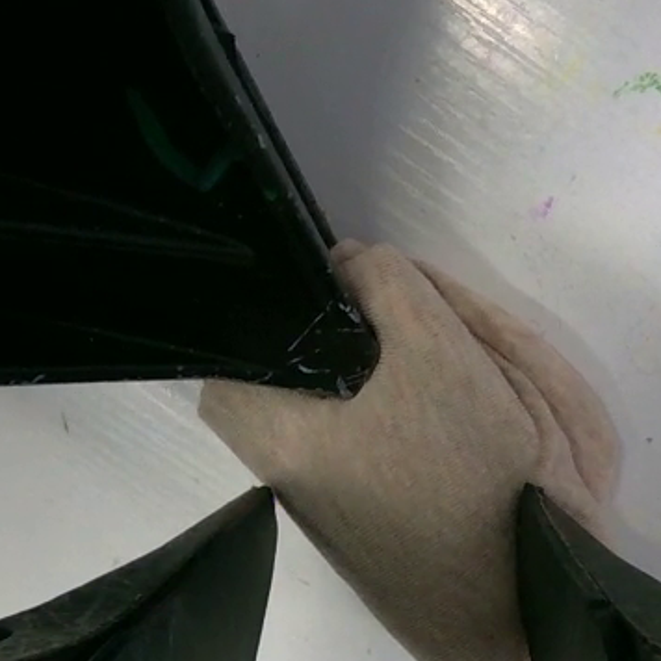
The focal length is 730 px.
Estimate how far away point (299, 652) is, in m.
0.19
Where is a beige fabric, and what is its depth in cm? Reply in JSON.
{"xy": [401, 478], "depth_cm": 13.4}
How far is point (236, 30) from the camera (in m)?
0.15
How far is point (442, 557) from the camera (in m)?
0.14
